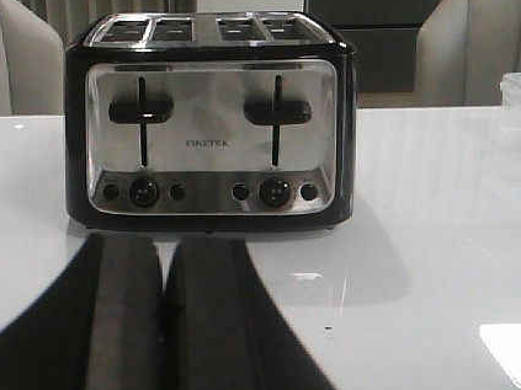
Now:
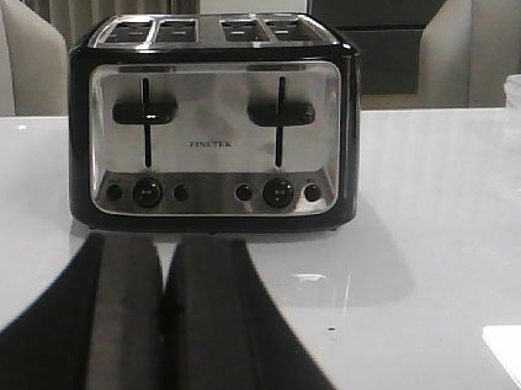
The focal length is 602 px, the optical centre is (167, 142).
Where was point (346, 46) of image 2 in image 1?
[342, 44]
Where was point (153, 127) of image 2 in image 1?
[149, 126]
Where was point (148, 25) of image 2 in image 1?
[144, 23]
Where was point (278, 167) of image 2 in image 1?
[275, 166]
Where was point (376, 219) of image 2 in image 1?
[372, 218]
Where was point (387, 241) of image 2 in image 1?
[384, 240]
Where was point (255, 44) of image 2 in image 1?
[252, 43]
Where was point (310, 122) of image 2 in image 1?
[307, 121]
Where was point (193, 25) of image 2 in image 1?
[190, 23]
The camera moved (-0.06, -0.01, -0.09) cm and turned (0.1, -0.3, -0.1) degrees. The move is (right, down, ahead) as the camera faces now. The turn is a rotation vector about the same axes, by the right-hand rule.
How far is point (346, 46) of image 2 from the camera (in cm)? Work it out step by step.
Match in image 1: (342, 44)
Lens distortion: small
Corrected for the turn = (342, 44) rotated by (-0.1, 0.3, 0.1) degrees = (346, 45)
Disparity in y = 45 - 46 = -1 px, too small to triangulate
Depth ~ 51.8 cm
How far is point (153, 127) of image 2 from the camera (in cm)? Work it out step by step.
Match in image 1: (149, 126)
Lens distortion: small
Corrected for the turn = (149, 126) rotated by (-0.1, 0.3, 0.1) degrees = (152, 127)
Disparity in x = 152 - 153 = -1 px, too small to triangulate
Depth ~ 52.9 cm
